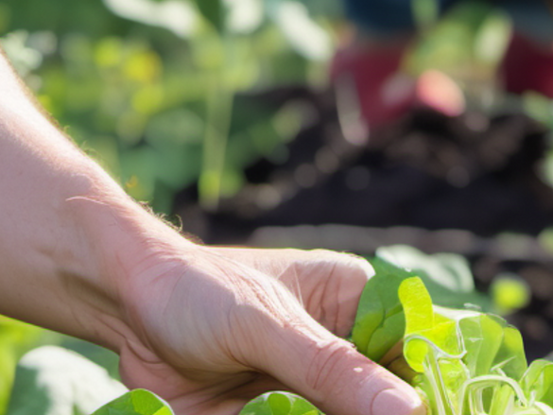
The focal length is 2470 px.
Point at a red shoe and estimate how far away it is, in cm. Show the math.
Position in the image: (389, 85)
Edges: (330, 70), (463, 104)
Size in pixels = √((463 − 330)² + (104 − 70)²) = 137 px
Real size ≈ 16.1 cm
Distance = focal length × real size ÷ size in pixels = 2470 × 16.1 ÷ 137 = 290.3 cm
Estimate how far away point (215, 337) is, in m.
1.462
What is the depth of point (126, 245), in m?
1.494
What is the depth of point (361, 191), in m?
2.513
